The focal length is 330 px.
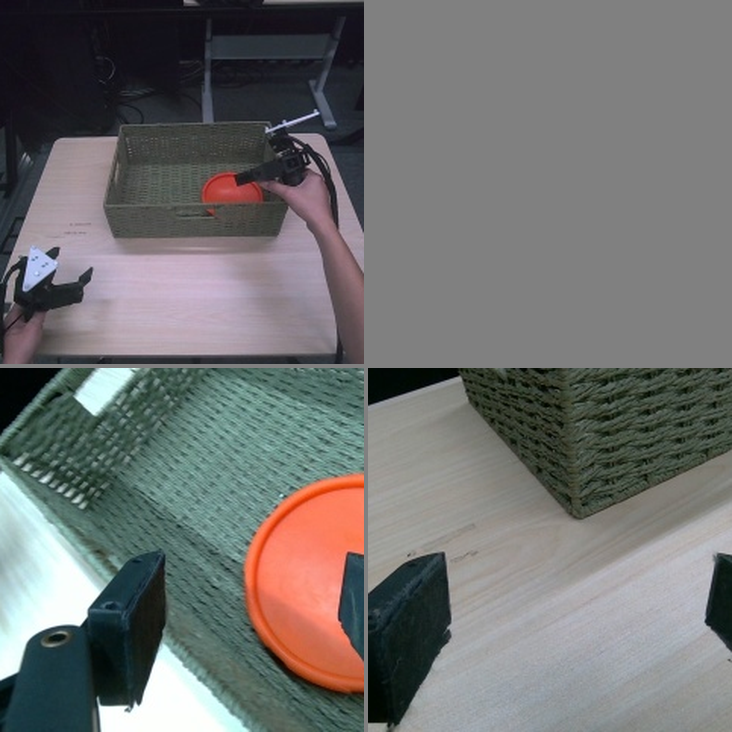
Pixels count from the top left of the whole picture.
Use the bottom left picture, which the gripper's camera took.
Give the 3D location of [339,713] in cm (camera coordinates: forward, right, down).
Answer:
(19.8, 9.9, 10.4)

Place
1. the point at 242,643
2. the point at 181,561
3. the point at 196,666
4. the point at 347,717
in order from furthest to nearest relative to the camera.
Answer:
1. the point at 181,561
2. the point at 242,643
3. the point at 347,717
4. the point at 196,666

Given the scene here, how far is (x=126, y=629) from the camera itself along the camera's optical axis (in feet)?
0.23

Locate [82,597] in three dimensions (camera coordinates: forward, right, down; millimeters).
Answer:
(353, -101, 49)

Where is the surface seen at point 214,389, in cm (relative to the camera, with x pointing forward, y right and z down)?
(37.2, 3.8, -18.2)

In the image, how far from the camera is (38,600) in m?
0.38

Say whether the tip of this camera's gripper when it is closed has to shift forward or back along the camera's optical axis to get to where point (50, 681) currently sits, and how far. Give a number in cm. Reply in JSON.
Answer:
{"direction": "back", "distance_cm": 5.2}

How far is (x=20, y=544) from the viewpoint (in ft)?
1.46

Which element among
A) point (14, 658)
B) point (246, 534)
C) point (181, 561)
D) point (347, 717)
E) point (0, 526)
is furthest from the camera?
point (0, 526)

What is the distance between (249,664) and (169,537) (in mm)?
142

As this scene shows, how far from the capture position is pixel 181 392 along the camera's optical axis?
0.38 metres

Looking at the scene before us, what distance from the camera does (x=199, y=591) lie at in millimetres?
282

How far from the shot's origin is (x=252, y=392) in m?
0.34

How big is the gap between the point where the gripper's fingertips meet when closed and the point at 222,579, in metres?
0.17

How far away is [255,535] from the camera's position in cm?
27.8

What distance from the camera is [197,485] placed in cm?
33.0

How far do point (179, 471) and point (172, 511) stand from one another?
47 mm

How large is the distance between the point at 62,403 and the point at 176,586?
0.646 feet

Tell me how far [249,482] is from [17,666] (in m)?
0.30

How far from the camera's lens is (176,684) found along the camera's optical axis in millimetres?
264

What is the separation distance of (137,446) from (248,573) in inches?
8.63

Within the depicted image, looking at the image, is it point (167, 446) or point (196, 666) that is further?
point (167, 446)

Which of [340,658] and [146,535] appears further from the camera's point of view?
[146,535]

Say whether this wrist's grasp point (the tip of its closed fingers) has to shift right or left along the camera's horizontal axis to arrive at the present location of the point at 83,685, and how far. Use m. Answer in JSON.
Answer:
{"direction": "left", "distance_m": 0.038}

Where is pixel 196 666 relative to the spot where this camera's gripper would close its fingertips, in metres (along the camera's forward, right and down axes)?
(0.022, -0.016, 0.040)

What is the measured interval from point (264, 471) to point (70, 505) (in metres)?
0.20

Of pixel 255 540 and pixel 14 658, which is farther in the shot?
pixel 14 658
